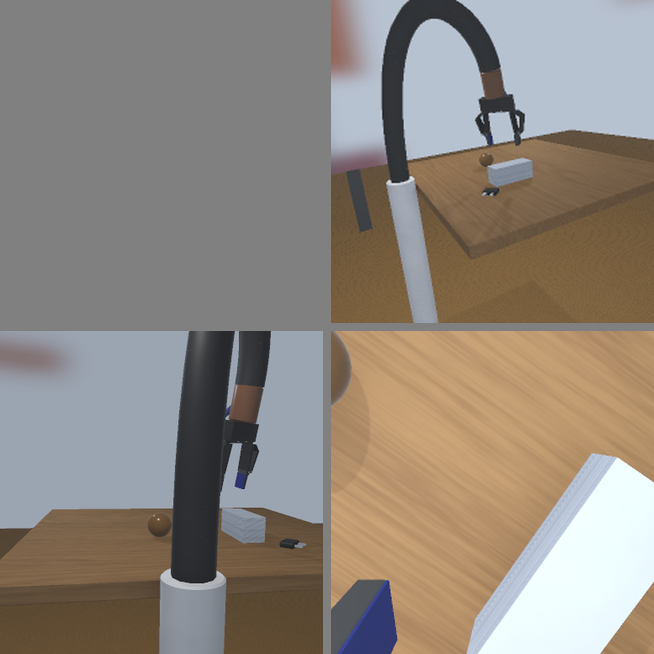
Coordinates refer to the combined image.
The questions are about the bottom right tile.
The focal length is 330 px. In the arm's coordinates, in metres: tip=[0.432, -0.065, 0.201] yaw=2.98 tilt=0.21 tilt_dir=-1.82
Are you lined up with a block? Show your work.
Block: pixel (579, 575)
Spot straight below the gripper: (523, 524)
Gap right in the image ≈ 0.027 m
Gap up in the image ≈ -0.011 m
Image right, in the arm's axes = (cos(yaw), sin(yaw)) = (cos(2.98), sin(2.98)) = (-0.987, 0.161)
Image up, in the arm's axes = (-sin(yaw), cos(yaw)) = (-0.161, -0.987)
Move = gap right × image right + gap up × image up = 0.027 × (-0.987, 0.161) + (-0.011) × (-0.161, -0.987) = (-0.025, 0.015) m
New position = tip + move = (0.432, -0.065) + (-0.025, 0.015) = (0.407, -0.050) m
Distance to move = √((-0.025)² + 0.015²) = 0.029 m
Lined up (within 0.02 m)? 0.029 ≥ 0.02, so no
